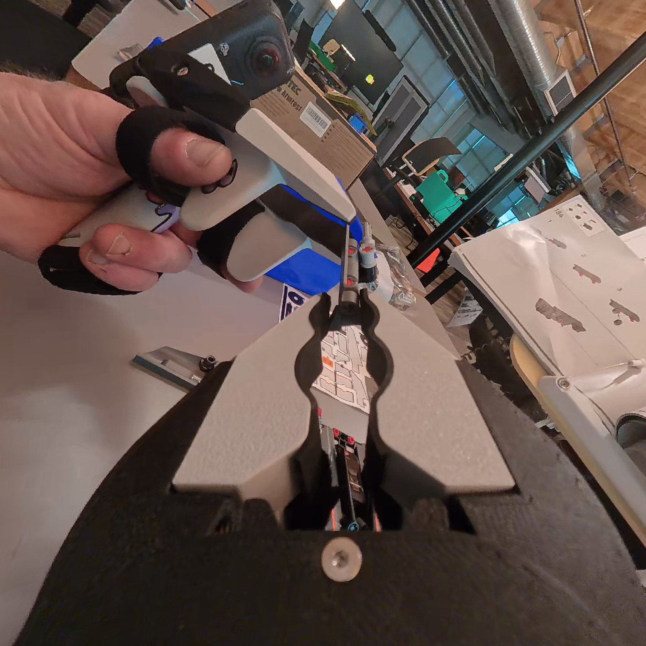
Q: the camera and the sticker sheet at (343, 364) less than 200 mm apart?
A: nope
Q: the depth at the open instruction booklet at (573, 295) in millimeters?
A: 360 mm
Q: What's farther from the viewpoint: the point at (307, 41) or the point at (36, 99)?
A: the point at (307, 41)
